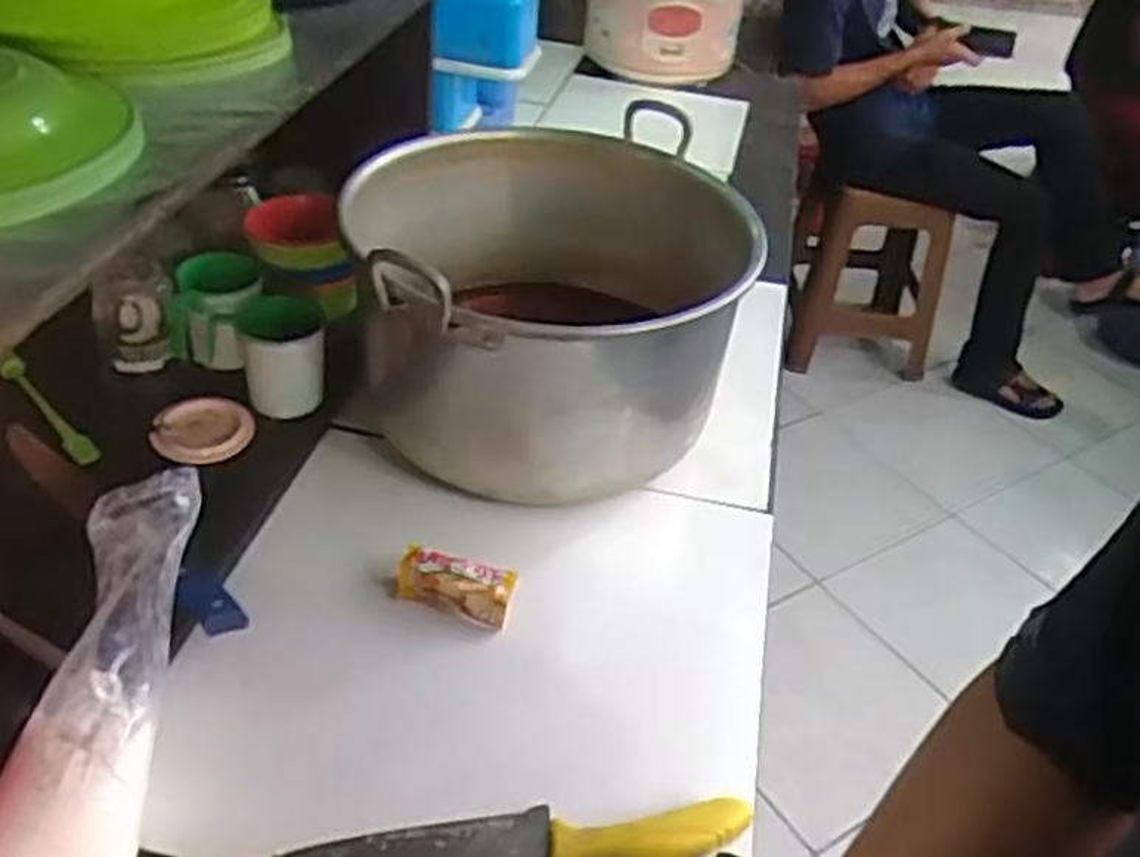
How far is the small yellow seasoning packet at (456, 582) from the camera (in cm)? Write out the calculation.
Opposite edges: (396, 571), (511, 603)
True span ≈ 8.8 cm
Apparent span = √((511 − 396)² + (603 − 571)²) = 119 px
Focal length ≈ 1000 px
Depth = focal length × true span ÷ apparent span = 1000 × 8.8 ÷ 119 = 73.9 cm
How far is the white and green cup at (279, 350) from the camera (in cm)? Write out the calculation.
Opposite edges: (279, 294), (279, 420)
True span ≈ 10.9 cm
Apparent span = 420 − 294 = 126 px
Depth = focal length × true span ÷ apparent span = 1000 × 10.9 ÷ 126 = 86.5 cm
